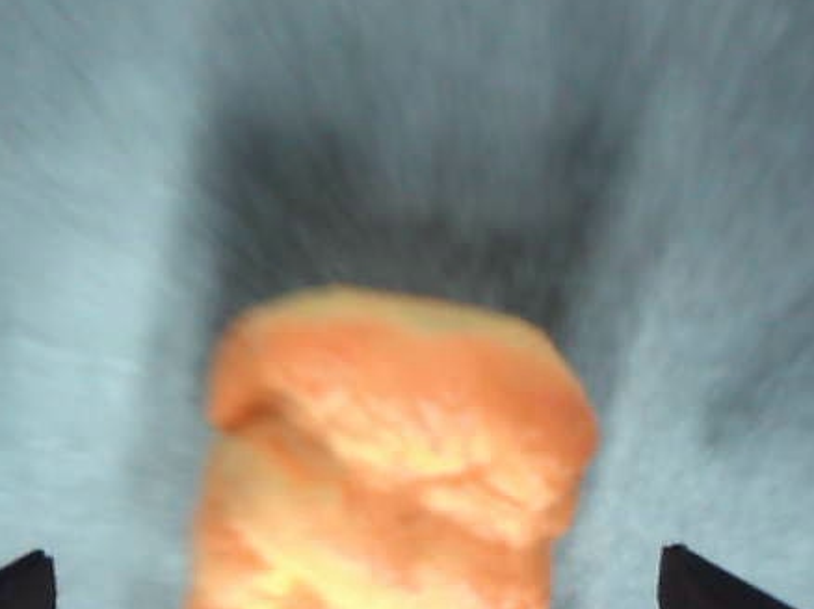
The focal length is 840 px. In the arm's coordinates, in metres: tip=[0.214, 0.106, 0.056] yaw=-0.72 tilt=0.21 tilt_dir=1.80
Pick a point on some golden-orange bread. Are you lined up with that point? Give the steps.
Golden-orange bread: pixel (380, 546)
Spot straight below the gripper: (363, 575)
Offset right in the image: about 0.002 m
Offset up in the image: about 0.006 m
Image right, in the arm's axes = (cos(yaw), sin(yaw)) = (cos(-0.72), sin(-0.72)) = (0.752, -0.659)
Image up, in the arm's axes = (-sin(yaw), cos(yaw)) = (0.659, 0.752)
Move = offset right * image right + offset up * image up = 0.002 * (0.752, -0.659) + 0.006 * (0.659, 0.752) = (0.005, 0.003) m
New position = tip + move = (0.214, 0.106) + (0.005, 0.003) = (0.219, 0.109) m
Length of the move = sqrt(0.005^2 + 0.003^2) = 0.006 m
Lined up (within 0.02 m)? 0.006 < 0.02, so yes
